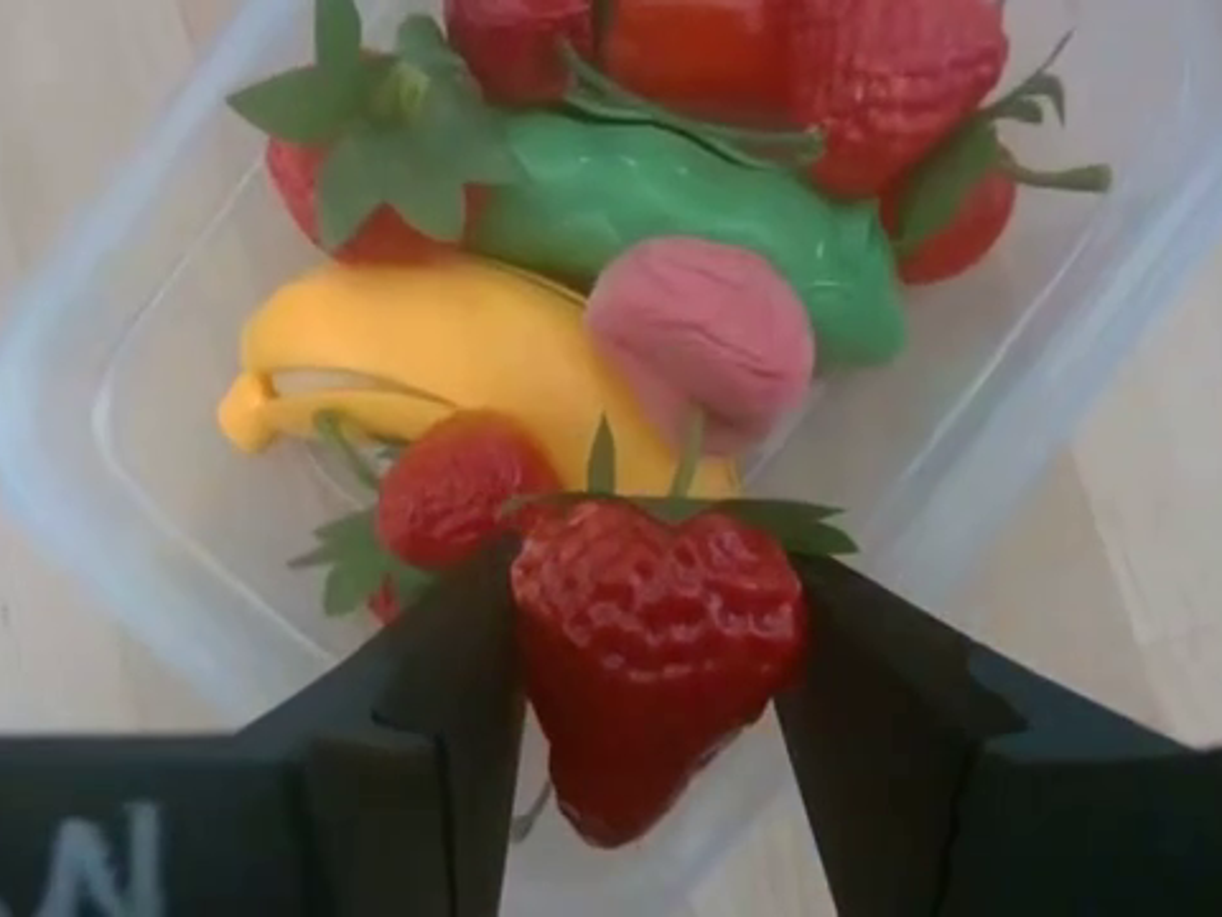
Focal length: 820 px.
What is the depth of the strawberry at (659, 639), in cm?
8.5
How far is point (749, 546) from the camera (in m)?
0.087
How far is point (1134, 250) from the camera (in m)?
0.157
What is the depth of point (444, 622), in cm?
7.8
